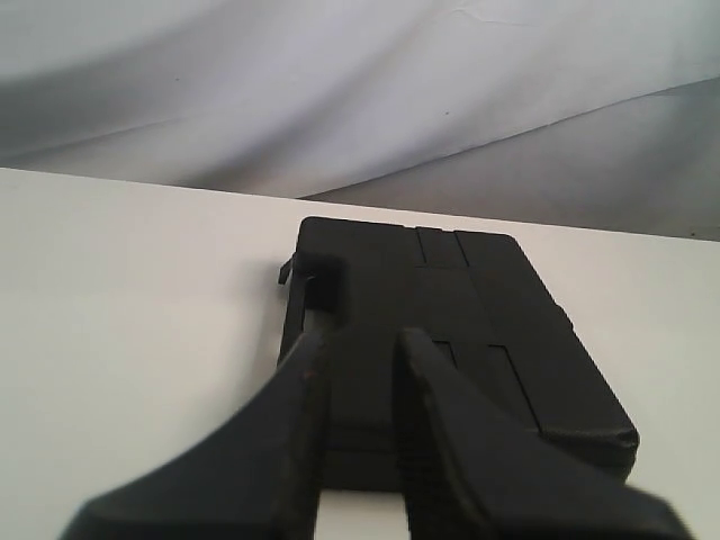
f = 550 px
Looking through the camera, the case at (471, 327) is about 14.9 in away.
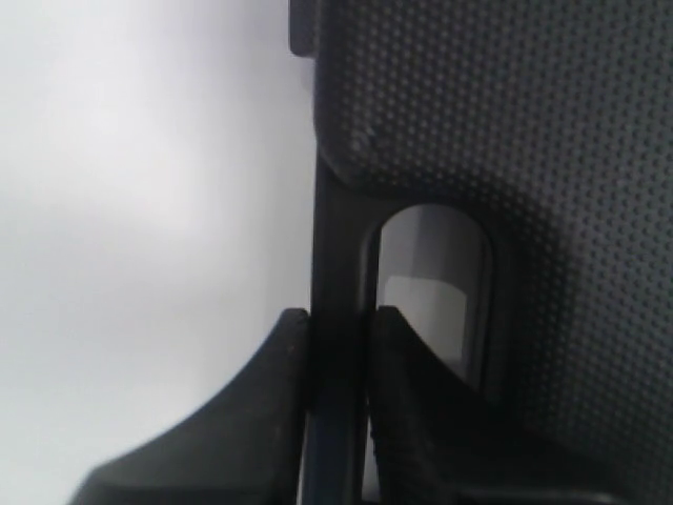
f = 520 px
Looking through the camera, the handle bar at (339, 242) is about 4.5 in away.
